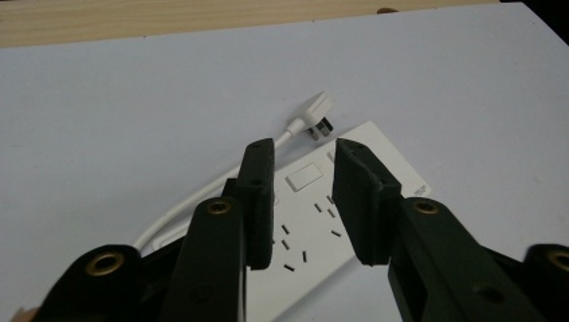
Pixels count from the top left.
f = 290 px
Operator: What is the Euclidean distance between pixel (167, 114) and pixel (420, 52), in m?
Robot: 0.316 metres.
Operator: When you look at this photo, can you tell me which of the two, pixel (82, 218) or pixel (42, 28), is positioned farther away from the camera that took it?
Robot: Pixel (42, 28).
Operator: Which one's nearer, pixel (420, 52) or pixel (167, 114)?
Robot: Pixel (167, 114).
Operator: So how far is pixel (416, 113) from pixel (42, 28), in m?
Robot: 0.394 metres.
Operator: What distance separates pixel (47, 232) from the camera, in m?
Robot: 0.204 metres.
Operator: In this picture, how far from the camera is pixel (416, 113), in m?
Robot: 0.322 metres.
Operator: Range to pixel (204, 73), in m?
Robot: 0.293 metres.
